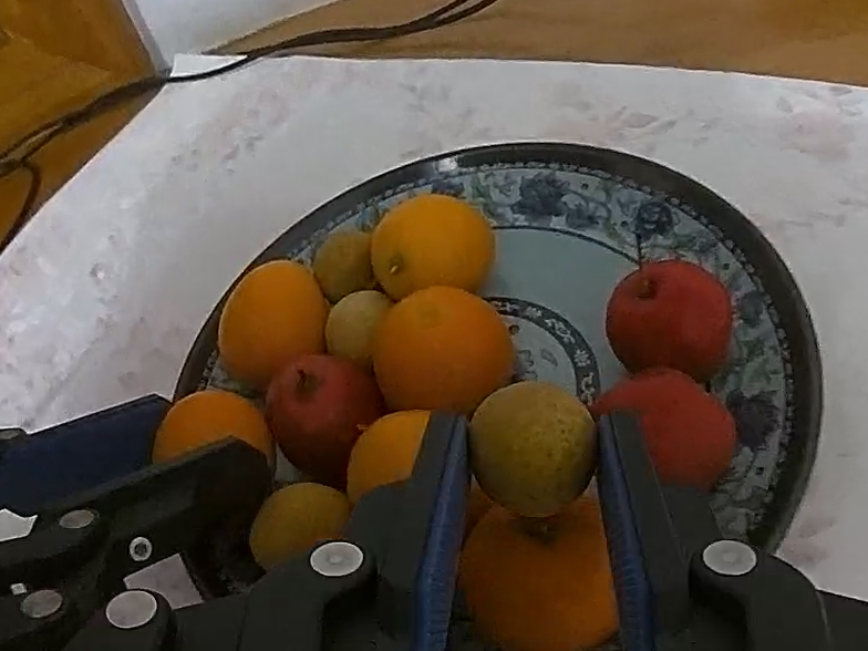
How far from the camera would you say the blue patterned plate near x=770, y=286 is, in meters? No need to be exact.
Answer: 0.17 meters
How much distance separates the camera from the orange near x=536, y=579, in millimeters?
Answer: 114 millimeters
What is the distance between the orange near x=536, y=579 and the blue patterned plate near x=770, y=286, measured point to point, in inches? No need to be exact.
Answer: 4 inches
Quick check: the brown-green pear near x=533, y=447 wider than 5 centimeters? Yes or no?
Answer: no
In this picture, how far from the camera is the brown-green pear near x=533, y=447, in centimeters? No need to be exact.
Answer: 11 centimeters
